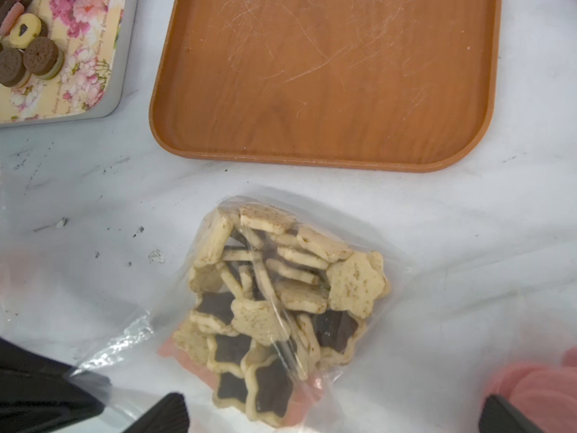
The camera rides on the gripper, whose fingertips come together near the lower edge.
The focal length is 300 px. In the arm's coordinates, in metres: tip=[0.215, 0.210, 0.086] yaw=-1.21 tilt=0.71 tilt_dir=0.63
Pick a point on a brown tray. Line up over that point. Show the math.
Brown tray: at (329, 76)
Going straight down, the gripper lands at: (366, 374)
Error right in the picture ~ -0.021 m
Error up in the picture ~ 0.170 m
Picture right, in the arm's axes = (cos(yaw), sin(yaw)) = (cos(-1.21), sin(-1.21)) = (0.353, -0.936)
Picture up, in the arm's axes = (-sin(yaw), cos(yaw)) = (0.936, 0.353)
Move = error right * picture right + error up * picture up = -0.021 * (0.353, -0.936) + 0.170 * (0.936, 0.353) = (0.152, 0.080) m
Target = tip + move = (0.215, 0.210) + (0.152, 0.080) = (0.367, 0.290) m
Length of the move = sqrt(0.152**2 + 0.080**2) = 0.172 m
Lined up before moving (within 0.02 m)? 0.172 >= 0.02, so no
